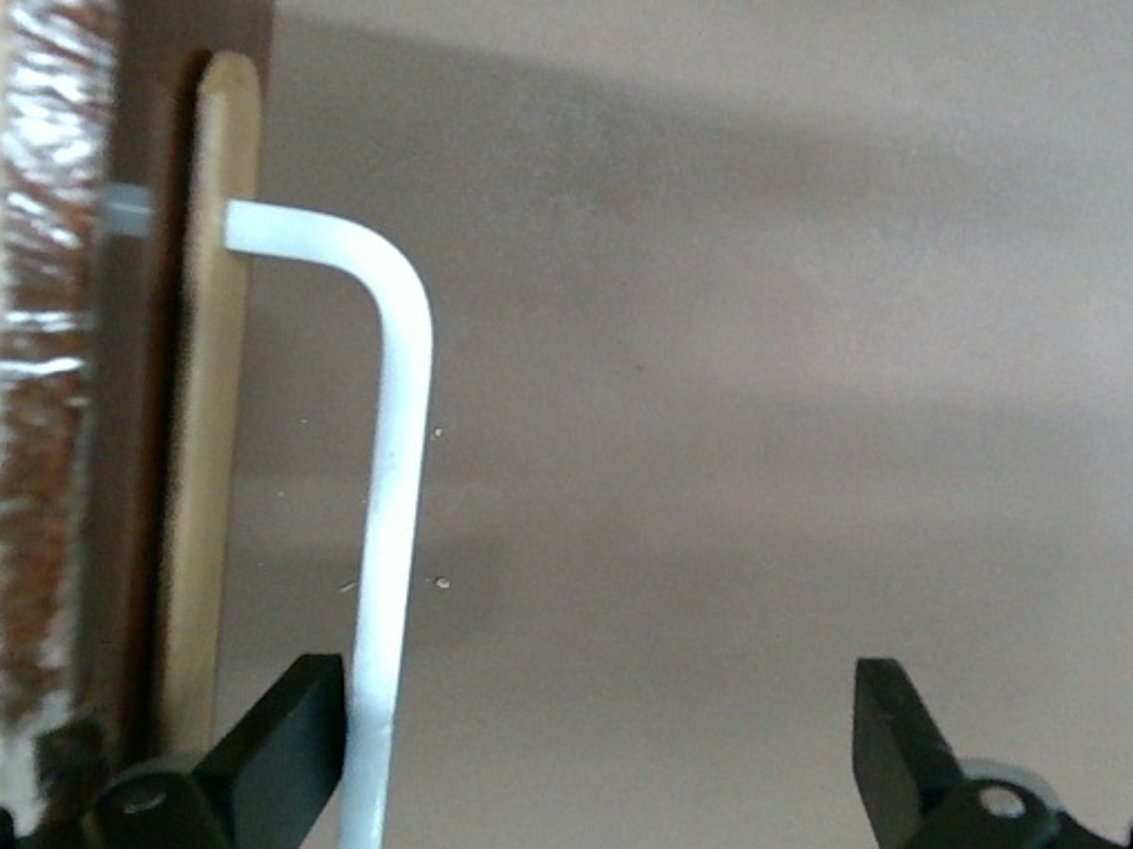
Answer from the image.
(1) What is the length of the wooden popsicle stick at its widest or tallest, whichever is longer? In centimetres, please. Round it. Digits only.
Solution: 11
